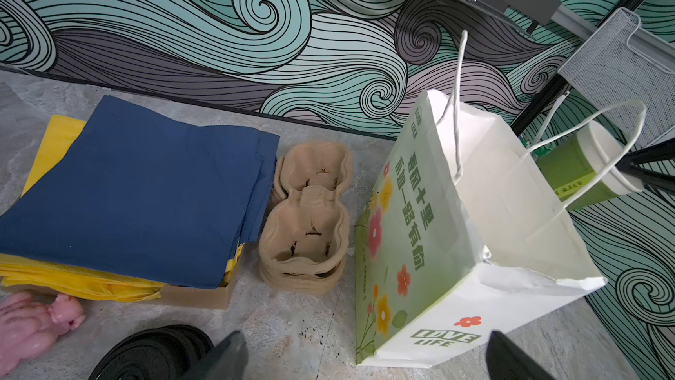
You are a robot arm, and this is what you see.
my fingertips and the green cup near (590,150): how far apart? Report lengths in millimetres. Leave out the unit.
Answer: 353
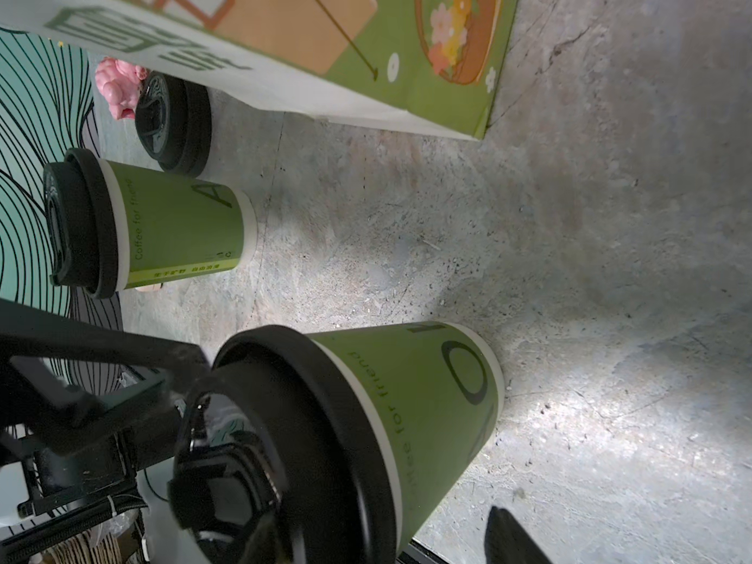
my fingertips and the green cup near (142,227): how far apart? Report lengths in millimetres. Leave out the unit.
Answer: 228
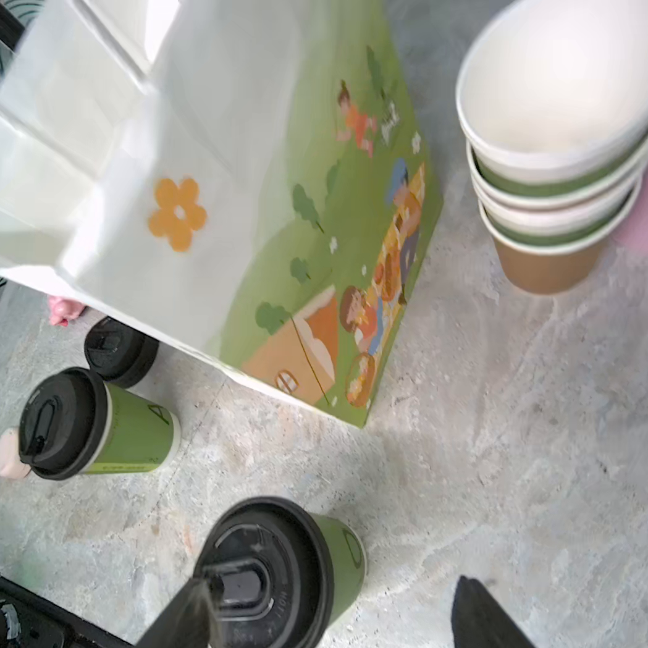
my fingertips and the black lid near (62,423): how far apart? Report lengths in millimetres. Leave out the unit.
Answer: 320
